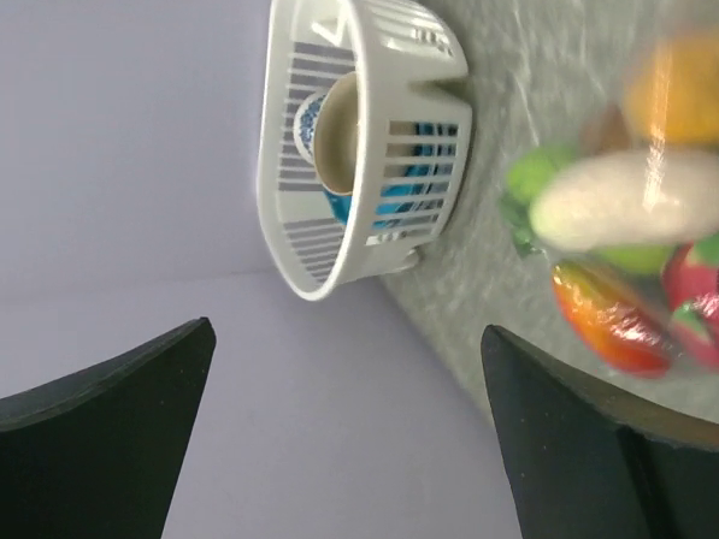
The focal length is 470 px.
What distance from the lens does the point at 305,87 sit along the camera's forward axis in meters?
0.711

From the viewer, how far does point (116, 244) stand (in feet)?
2.393

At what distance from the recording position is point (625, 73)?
385 mm

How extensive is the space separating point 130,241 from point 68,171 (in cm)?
13.4

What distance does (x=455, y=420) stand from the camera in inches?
24.21

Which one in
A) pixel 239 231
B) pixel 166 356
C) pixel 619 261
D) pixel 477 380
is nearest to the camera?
pixel 166 356

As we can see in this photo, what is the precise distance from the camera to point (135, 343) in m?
0.648

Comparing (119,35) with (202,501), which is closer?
(202,501)

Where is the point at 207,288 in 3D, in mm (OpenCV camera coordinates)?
(-250, 31, 779)

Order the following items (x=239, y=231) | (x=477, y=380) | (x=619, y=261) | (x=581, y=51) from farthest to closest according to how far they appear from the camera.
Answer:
(x=239, y=231) > (x=477, y=380) > (x=581, y=51) > (x=619, y=261)

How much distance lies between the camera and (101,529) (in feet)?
0.293

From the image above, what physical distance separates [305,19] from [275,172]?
0.771 ft

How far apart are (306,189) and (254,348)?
0.294 meters

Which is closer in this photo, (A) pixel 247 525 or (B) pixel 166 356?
(B) pixel 166 356

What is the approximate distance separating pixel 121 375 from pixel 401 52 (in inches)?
18.26

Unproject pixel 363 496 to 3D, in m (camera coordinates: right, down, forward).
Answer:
(0.004, 0.247, 0.507)

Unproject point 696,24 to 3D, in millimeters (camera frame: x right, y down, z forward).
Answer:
(242, -176, 335)

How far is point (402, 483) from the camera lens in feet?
1.733

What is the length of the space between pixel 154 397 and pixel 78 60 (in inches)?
24.86

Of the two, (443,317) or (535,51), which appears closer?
(535,51)

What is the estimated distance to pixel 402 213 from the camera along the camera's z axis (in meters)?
0.546

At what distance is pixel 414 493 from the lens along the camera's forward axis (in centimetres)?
51.9

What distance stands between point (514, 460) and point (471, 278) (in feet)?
1.559
